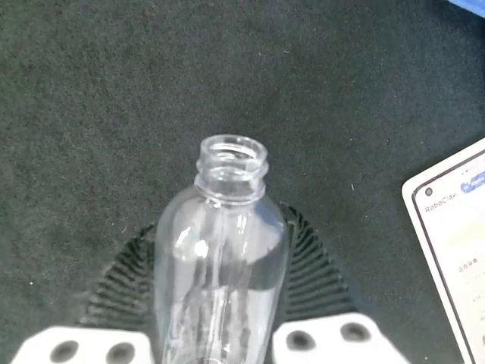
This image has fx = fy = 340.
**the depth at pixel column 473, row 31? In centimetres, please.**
19.4

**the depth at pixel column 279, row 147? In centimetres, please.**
18.9

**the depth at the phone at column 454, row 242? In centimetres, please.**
20.9

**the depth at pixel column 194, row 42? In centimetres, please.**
17.5

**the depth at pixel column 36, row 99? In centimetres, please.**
16.8

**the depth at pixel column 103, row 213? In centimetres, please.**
18.0

